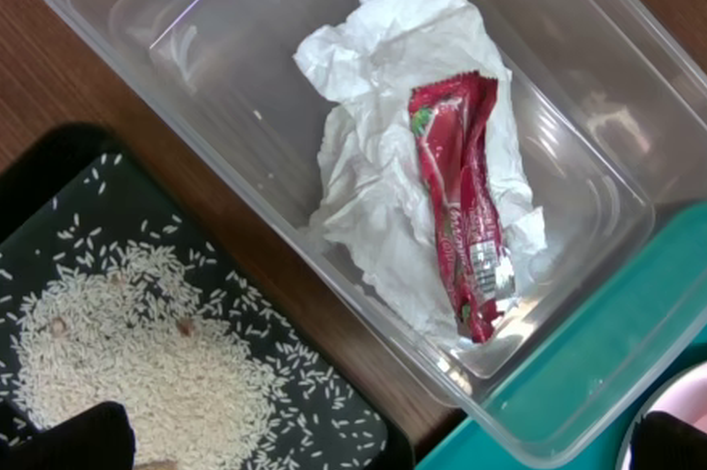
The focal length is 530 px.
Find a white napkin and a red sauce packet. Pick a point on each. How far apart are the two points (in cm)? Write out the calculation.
White napkin: pixel (409, 42), depth ≈ 29.1 cm
Red sauce packet: pixel (453, 103), depth ≈ 27.1 cm
Offset in the image plane ≈ 4.5 cm
Depth offset = 29.1 - 27.1 = 2.0 cm
Total distance = √(offset in the image plane² + depth offset²) = √(4.5² + 2.0²) = 4.9 cm
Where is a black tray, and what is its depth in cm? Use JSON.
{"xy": [78, 171], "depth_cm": 30.6}
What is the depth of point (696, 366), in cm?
33.9
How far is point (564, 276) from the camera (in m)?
0.337
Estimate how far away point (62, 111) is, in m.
0.307
